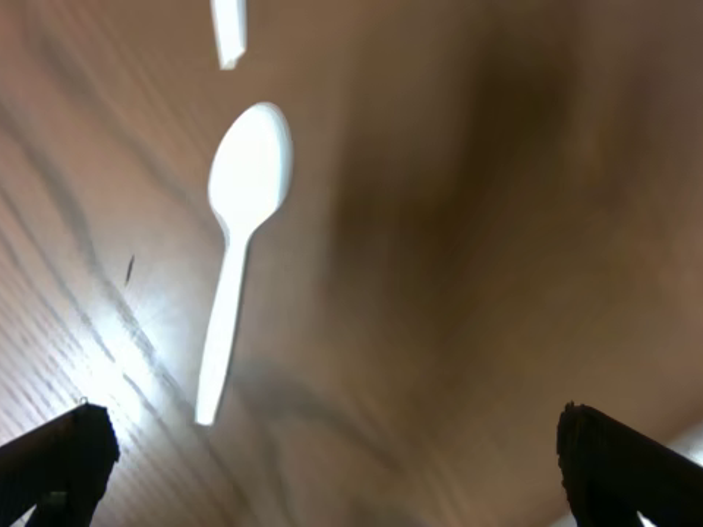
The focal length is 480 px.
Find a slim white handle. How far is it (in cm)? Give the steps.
Position in the image: (224, 316)
Edge pixels: (203, 425), (238, 238)
Size in pixels = √((238 - 203)² + (425 - 238)²) = 190 px
Physical size ≈ 10.1 cm
Depth = focal length · physical size / size in pixels = 480 · 10.1 / 190 = 25.5 cm
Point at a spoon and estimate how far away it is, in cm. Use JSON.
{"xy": [249, 170], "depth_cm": 24.3}
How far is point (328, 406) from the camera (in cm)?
25.9
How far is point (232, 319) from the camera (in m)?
0.25
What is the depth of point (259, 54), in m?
0.24
